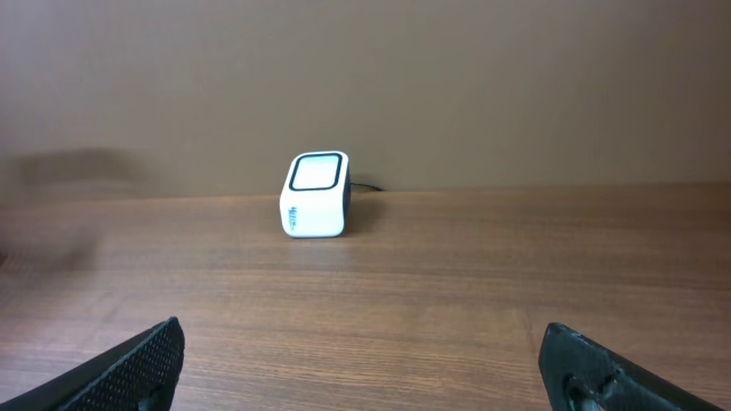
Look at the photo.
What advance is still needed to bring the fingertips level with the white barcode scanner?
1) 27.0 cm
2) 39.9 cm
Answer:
2
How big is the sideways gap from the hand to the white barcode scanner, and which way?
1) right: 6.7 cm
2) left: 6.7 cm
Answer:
2
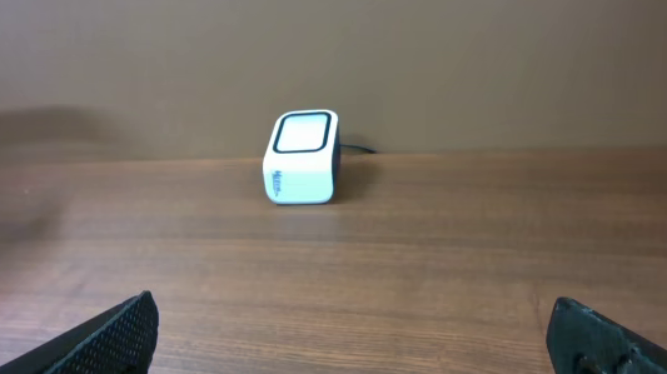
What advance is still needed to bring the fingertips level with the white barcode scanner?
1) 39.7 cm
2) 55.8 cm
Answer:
1
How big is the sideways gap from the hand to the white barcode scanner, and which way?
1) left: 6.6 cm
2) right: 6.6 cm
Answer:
1
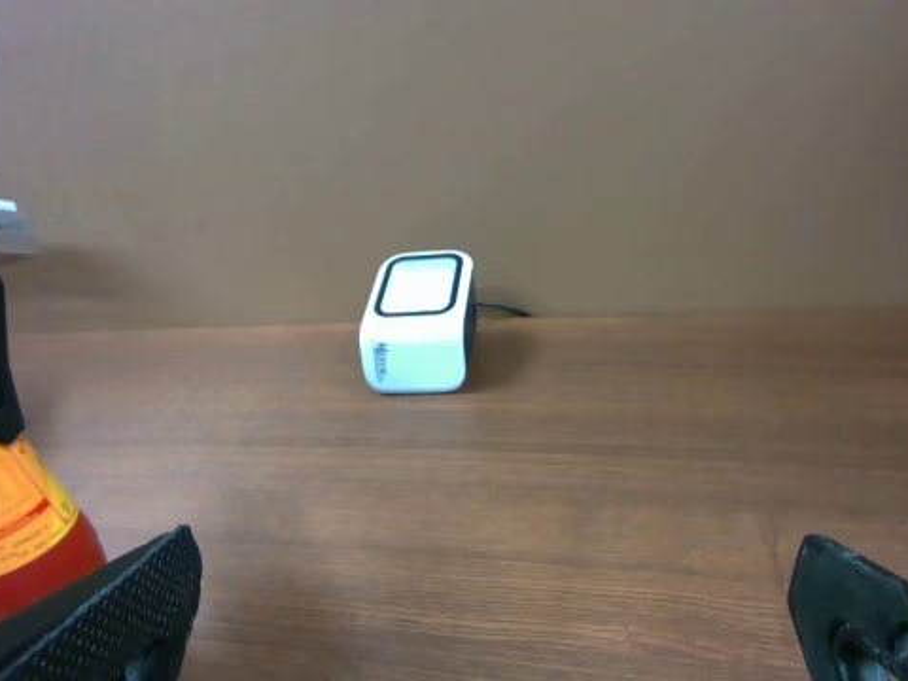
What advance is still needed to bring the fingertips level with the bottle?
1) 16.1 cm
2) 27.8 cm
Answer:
1
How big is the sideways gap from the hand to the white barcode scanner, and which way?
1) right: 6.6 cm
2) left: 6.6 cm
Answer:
2
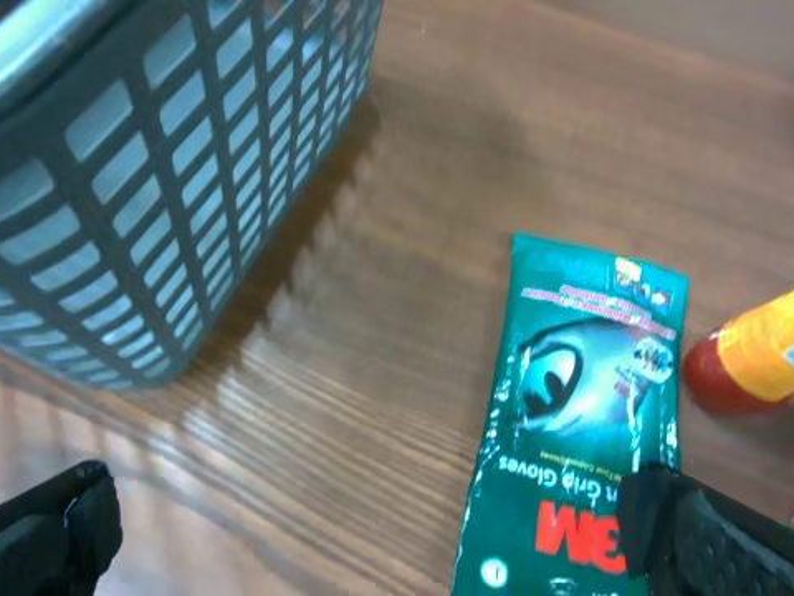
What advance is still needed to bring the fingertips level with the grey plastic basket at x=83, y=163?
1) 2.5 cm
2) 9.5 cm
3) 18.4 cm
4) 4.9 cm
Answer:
2
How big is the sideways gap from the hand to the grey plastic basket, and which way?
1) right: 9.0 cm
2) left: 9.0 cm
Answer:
2
